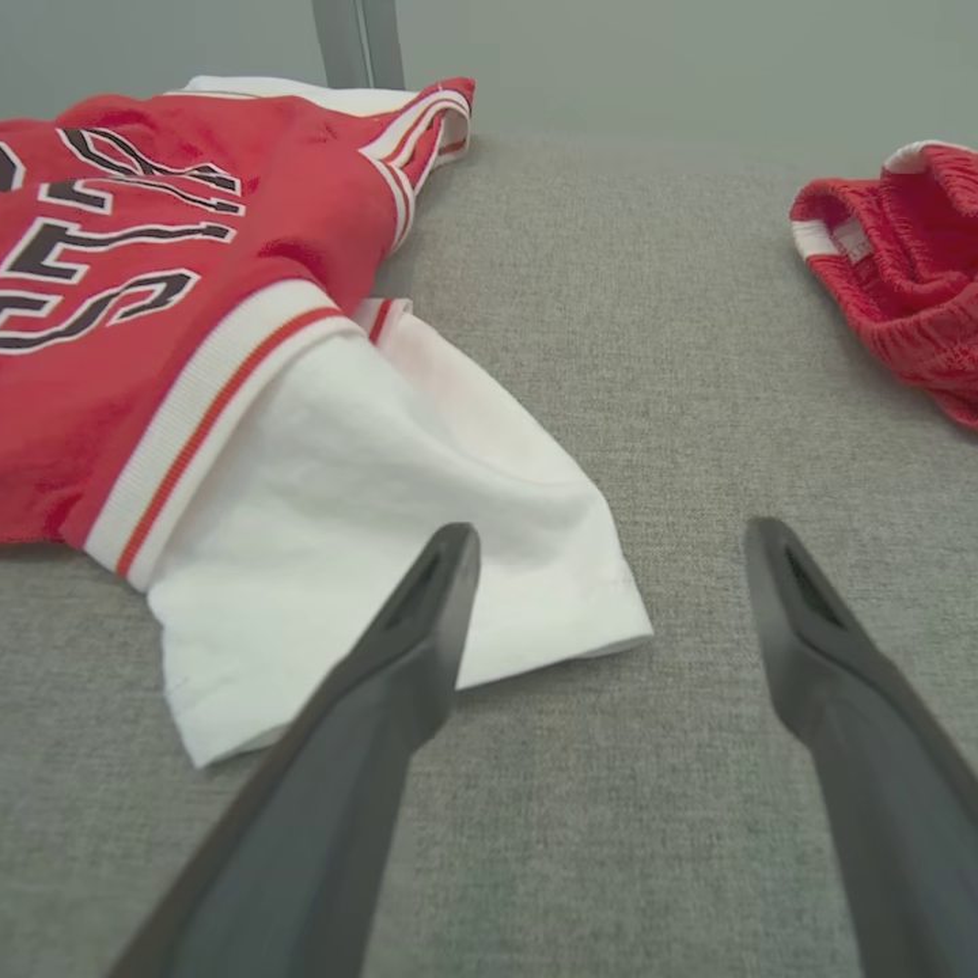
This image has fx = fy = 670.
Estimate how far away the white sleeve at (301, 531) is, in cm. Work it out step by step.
True size ≈ 9.7 cm
Opposite edges: (153, 572), (570, 457)
Size in the image = √((570 − 153)² + (572 − 457)²) = 433 px
Distance = focal length × true size / size in the image = 670 × 9.7 / 433 = 15.0 cm
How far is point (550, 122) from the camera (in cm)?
68.3
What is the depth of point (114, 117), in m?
0.288
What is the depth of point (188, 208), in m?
0.237
